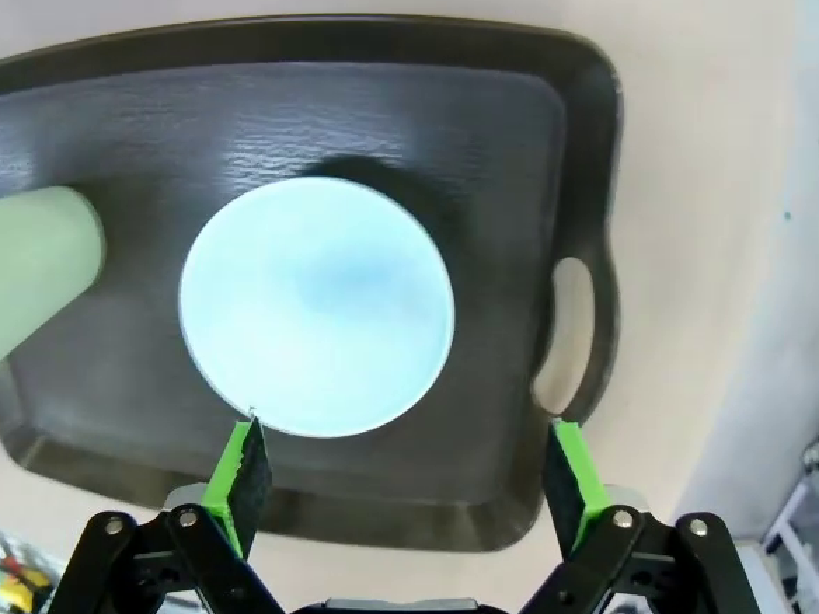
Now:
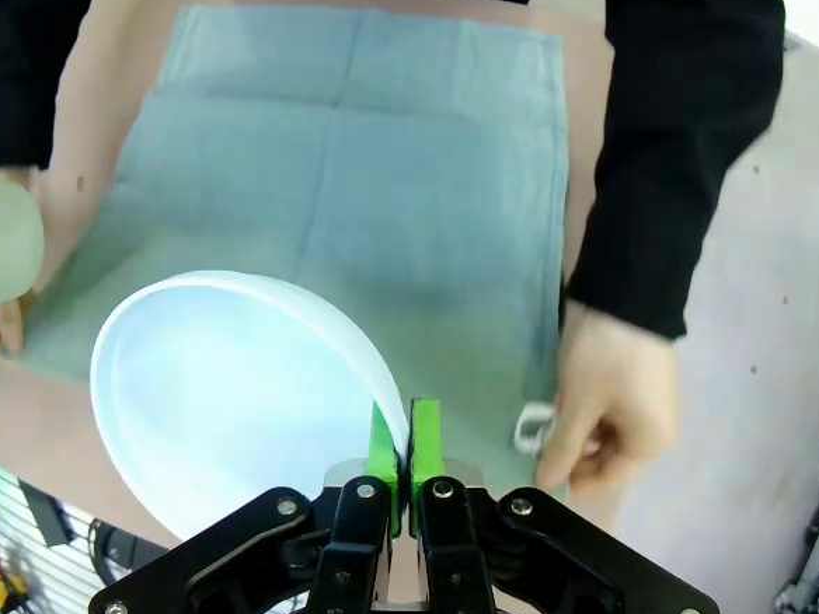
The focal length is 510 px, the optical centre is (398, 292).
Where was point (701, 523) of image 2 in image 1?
[732, 376]
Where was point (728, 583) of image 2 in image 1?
[758, 436]
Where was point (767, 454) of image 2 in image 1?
[800, 305]
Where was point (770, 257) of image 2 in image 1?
[804, 89]
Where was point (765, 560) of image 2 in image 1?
[795, 413]
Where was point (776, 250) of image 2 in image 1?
[810, 81]
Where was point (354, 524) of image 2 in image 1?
on the gripper
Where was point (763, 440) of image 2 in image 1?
[796, 290]
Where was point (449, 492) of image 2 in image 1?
on the gripper
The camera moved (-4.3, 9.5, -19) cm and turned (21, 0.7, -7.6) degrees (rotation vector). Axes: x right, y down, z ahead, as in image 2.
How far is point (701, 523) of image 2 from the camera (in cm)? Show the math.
Match in image 1: (732, 376)
Lens distortion: too large to triangulate
Depth by eye ≈ 126.8 cm
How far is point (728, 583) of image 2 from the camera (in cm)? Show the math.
Match in image 1: (758, 436)
Lens distortion: too large to triangulate
Depth by eye ≈ 125.4 cm
